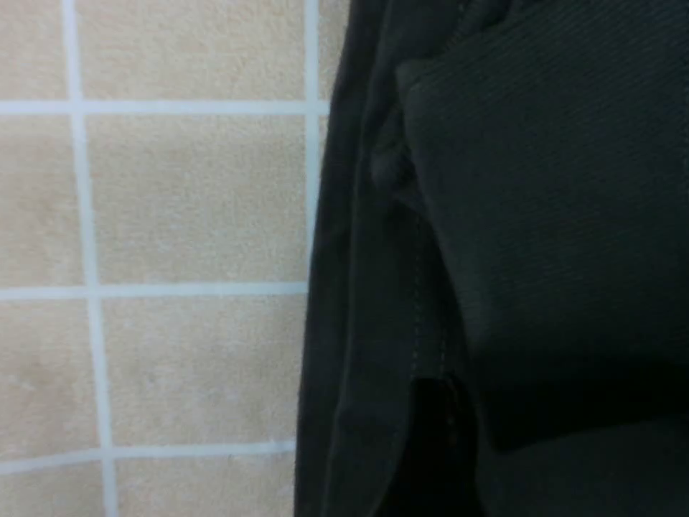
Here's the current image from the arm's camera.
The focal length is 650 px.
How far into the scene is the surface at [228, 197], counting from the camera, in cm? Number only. 13.8
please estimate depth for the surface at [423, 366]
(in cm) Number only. 13.9
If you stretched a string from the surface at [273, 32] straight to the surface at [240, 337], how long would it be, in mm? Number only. 66
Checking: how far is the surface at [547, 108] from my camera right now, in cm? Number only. 11.7
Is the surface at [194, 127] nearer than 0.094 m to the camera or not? no
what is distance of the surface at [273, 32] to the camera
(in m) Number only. 0.132
